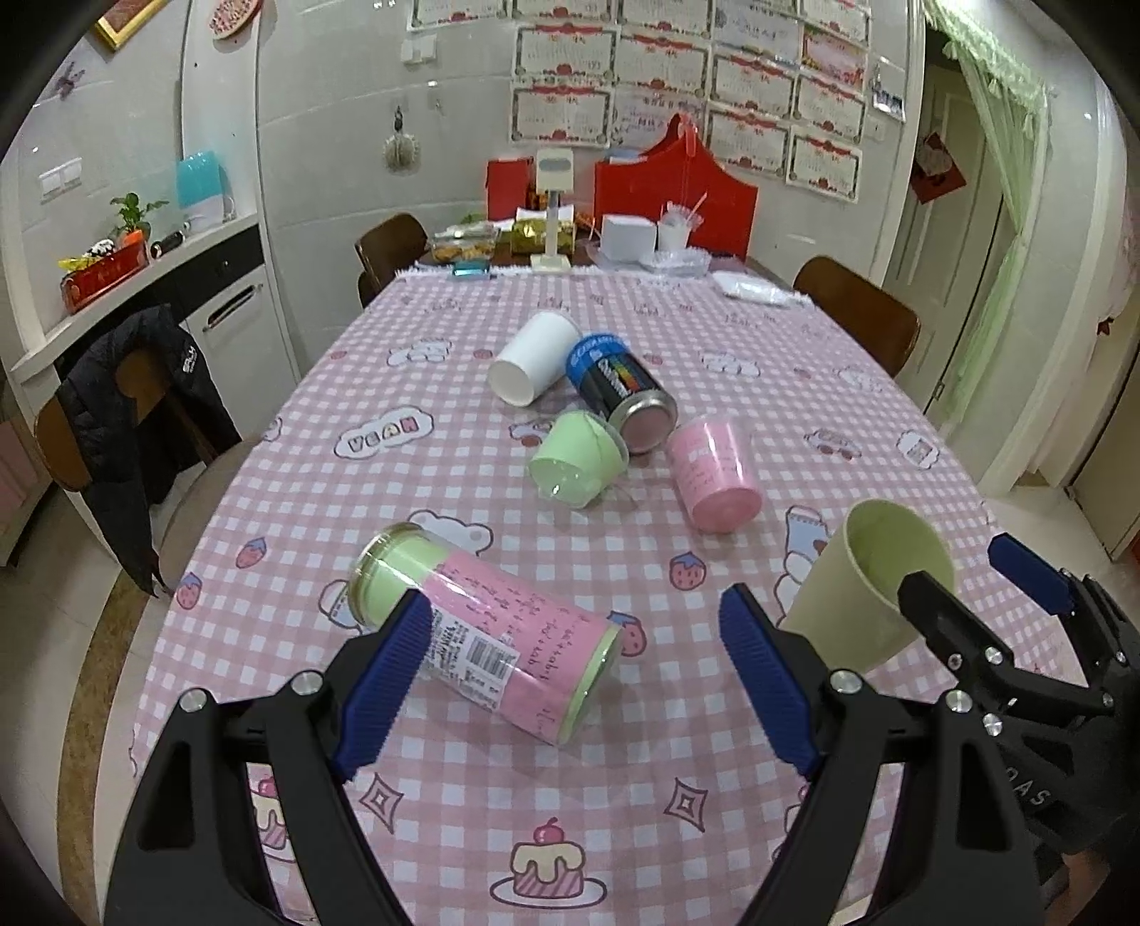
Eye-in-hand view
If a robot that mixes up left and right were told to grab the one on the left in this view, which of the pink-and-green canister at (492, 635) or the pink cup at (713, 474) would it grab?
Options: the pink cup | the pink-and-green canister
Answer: the pink cup
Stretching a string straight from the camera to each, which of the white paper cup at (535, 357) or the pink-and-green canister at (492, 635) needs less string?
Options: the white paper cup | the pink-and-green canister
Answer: the pink-and-green canister
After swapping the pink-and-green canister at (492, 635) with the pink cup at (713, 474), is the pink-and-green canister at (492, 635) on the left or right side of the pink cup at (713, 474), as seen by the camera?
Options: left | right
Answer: right
